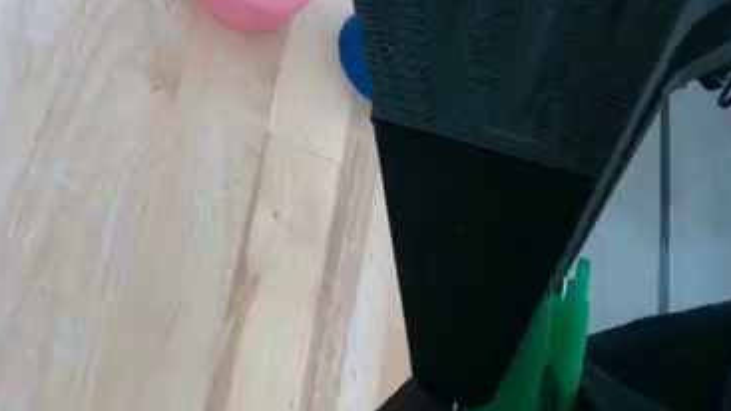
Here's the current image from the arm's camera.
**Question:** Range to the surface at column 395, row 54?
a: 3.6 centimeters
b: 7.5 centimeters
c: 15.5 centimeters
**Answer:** b

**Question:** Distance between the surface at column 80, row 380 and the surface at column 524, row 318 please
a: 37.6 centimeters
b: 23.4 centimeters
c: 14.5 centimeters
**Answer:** b

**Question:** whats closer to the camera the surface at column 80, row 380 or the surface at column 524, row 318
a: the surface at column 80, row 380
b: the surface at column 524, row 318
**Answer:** b

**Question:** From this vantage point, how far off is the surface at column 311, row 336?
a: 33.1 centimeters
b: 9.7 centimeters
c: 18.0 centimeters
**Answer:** a

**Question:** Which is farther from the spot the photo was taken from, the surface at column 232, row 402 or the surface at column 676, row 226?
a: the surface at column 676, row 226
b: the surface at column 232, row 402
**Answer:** a

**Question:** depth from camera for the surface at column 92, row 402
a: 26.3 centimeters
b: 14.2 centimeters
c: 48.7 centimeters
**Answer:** a

